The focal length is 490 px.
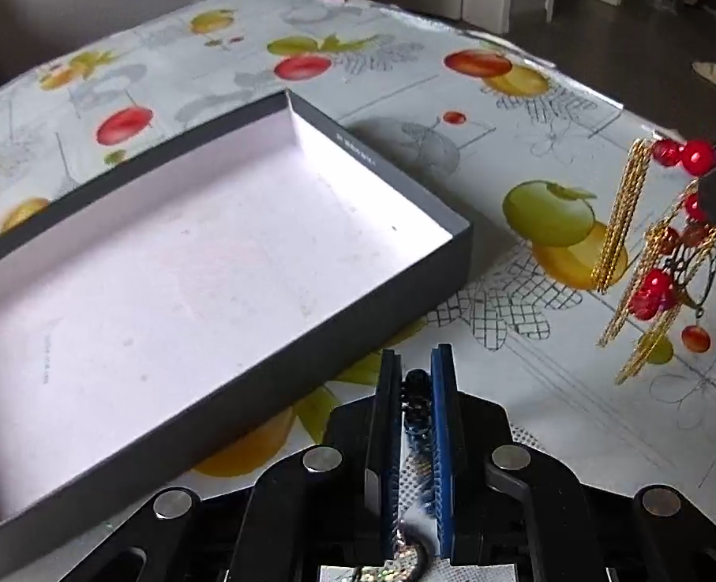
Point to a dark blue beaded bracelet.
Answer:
[417, 405]

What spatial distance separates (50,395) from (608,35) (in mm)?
2792

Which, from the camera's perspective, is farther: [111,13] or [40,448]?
[111,13]

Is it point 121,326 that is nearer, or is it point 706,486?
point 706,486

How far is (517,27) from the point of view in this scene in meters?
2.138

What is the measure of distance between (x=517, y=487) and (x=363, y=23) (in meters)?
0.497

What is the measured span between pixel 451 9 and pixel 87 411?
258.3cm

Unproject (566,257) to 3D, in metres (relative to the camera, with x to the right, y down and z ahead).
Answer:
(0.109, -0.016, 0.238)

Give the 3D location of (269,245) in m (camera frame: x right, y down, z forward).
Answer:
(-0.047, -0.023, 0.256)

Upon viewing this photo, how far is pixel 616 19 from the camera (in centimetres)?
227.6

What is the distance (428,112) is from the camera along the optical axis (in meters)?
0.332

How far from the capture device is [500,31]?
2.119 m

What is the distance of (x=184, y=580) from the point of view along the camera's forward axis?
0.062 meters

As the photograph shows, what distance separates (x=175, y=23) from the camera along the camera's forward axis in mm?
517

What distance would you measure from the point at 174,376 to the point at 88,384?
0.160 feet

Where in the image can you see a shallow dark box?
(166, 419)

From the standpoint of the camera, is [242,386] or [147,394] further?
[147,394]

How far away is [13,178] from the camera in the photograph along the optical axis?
0.337 meters

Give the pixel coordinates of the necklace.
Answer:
(648, 269)

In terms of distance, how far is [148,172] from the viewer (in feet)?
0.880
